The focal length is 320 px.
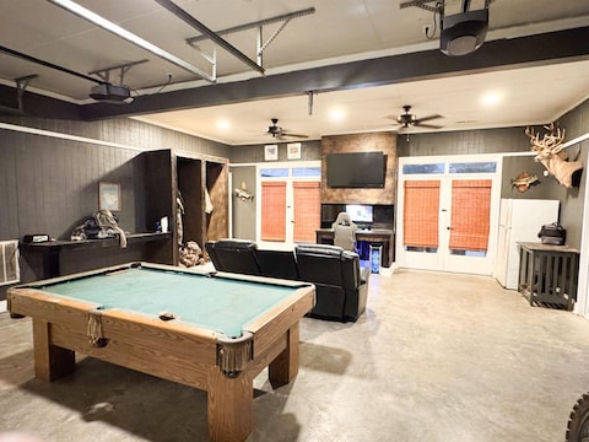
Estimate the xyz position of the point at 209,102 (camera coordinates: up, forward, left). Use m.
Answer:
(1.54, 4.19, 1.10)

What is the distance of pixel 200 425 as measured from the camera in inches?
84.8

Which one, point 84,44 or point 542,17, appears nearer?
point 542,17

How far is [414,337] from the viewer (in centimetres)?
349

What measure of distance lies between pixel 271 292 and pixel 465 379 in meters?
1.81

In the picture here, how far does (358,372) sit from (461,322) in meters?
1.92

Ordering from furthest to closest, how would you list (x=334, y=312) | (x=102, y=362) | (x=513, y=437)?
(x=334, y=312)
(x=102, y=362)
(x=513, y=437)

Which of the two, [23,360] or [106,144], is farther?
[106,144]

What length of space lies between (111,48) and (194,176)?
11.8ft

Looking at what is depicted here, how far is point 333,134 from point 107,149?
4.46 metres

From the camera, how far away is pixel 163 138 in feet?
22.1

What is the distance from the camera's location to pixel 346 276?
11.9 feet

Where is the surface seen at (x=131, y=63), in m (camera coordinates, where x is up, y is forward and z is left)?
(1.82, 3.76, 1.86)

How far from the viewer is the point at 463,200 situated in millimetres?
6464

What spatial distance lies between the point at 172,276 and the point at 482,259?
599 cm

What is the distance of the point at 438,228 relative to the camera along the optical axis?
670cm

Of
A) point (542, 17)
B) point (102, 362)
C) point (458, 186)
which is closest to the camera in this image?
point (542, 17)

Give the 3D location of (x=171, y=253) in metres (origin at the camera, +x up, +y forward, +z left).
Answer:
(-0.62, 6.16, 2.33)

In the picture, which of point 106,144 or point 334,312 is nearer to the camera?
point 334,312

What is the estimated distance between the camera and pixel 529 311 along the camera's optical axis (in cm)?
431

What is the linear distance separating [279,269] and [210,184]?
14.3ft

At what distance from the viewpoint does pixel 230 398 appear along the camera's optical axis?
1.88 meters

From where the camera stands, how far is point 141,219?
20.6ft
